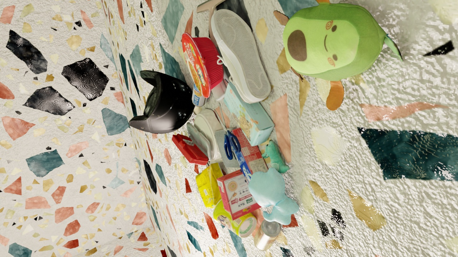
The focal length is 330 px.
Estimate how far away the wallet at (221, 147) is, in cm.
106.1
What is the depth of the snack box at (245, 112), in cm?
87.5
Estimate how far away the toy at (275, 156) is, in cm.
84.2
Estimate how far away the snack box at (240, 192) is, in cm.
99.2
